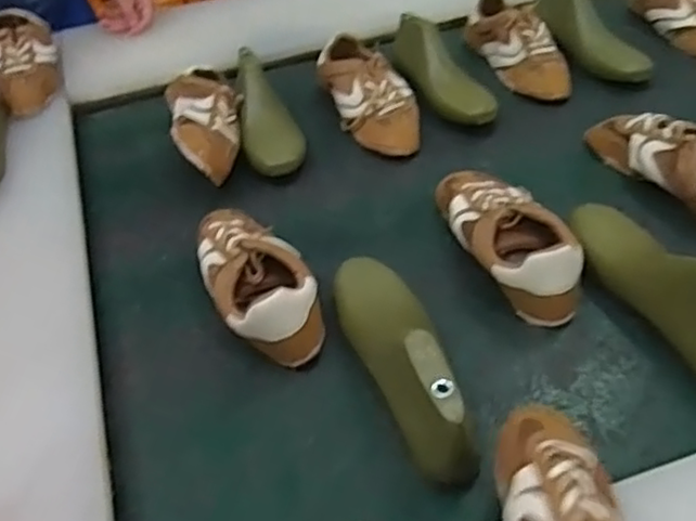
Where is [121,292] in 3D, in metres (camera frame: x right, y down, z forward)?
(-0.258, 0.036, 0.803)

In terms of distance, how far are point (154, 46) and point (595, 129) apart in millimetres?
755

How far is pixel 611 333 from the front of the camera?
724 millimetres

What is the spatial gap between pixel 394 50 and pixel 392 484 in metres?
0.738

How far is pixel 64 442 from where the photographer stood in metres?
0.620

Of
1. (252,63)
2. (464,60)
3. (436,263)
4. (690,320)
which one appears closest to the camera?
(690,320)

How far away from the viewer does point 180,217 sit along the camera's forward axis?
0.896 meters

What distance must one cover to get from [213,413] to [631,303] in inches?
16.48

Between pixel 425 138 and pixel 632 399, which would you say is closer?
pixel 632 399

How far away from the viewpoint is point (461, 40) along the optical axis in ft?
4.001

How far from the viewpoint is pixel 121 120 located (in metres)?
1.089

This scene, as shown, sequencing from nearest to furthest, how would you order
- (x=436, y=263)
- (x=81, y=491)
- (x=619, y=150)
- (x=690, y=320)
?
(x=81, y=491) < (x=690, y=320) < (x=436, y=263) < (x=619, y=150)

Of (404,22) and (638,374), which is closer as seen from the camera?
(638,374)

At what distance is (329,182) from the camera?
959 mm

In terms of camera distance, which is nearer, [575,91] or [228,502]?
[228,502]

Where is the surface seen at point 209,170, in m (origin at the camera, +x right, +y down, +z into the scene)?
(-0.174, -0.114, 0.883)

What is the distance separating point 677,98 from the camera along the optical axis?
1032mm

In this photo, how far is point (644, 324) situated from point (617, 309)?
29mm

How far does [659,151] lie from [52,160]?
30.78 inches

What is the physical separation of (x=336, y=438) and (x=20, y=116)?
70.2 centimetres

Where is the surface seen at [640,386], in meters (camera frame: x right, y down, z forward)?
(0.270, 0.116, 0.683)

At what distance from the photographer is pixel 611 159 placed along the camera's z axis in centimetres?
92.6

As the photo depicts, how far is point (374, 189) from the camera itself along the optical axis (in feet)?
3.068
